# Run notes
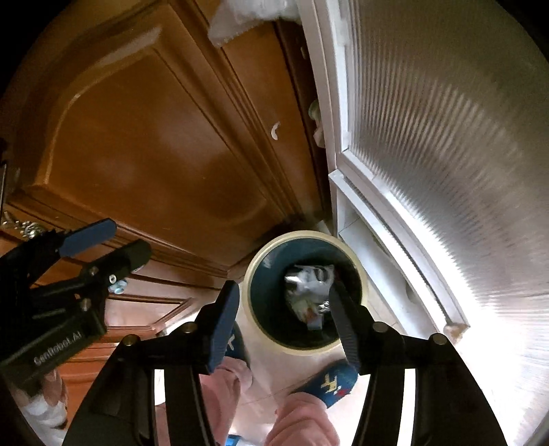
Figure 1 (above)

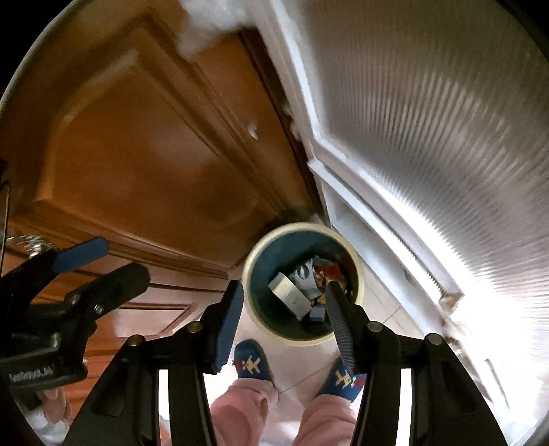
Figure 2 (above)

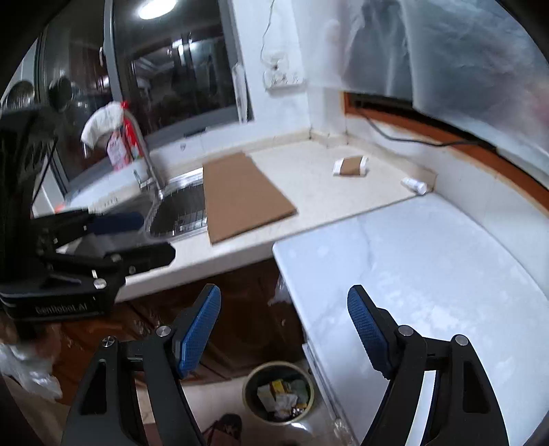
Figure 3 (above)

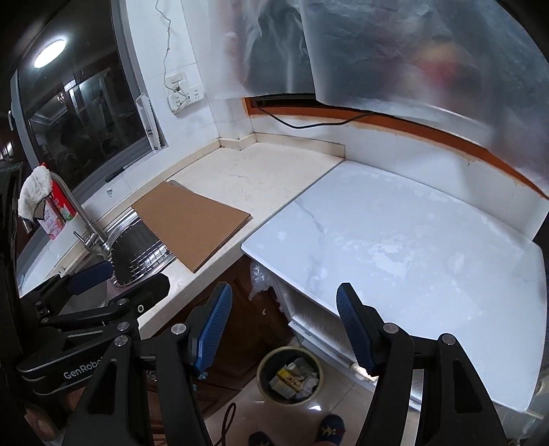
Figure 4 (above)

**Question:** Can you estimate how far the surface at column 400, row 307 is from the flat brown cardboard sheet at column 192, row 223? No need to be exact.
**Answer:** 583 mm

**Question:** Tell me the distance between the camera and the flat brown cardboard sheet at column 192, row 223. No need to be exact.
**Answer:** 600 mm

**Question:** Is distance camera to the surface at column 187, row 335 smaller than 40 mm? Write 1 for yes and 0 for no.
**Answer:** 0

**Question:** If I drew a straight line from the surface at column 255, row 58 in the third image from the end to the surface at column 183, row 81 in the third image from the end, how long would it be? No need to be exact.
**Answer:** 82 mm

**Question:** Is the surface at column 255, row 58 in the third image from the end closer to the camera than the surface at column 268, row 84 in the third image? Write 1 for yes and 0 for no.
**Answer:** 1

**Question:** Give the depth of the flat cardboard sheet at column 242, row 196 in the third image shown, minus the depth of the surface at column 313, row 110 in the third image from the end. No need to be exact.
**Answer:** 336 mm

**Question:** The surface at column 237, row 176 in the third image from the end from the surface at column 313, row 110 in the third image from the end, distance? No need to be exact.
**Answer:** 168 mm

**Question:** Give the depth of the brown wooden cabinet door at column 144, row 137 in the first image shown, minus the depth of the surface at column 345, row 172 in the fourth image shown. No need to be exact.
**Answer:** -511 mm

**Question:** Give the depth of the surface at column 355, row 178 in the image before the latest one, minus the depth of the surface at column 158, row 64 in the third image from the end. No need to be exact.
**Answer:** 416 mm

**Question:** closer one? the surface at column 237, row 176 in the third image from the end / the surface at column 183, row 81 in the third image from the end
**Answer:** the surface at column 183, row 81 in the third image from the end

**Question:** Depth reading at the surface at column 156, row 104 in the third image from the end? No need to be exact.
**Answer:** 152 mm

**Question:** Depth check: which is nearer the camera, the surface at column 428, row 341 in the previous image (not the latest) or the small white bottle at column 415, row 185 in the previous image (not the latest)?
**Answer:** the surface at column 428, row 341 in the previous image (not the latest)

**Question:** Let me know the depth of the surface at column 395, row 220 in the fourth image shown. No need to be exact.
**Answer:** 495 mm

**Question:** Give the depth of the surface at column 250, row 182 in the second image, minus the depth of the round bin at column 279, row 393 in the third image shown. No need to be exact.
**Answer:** -341 mm

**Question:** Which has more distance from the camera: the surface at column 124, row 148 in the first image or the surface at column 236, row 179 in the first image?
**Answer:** the surface at column 236, row 179 in the first image

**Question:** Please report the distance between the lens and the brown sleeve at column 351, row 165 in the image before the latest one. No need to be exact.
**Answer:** 543 mm

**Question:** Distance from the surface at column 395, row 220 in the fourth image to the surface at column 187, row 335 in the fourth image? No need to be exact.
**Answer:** 542 mm

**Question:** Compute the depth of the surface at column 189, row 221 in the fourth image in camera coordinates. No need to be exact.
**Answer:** 608 mm

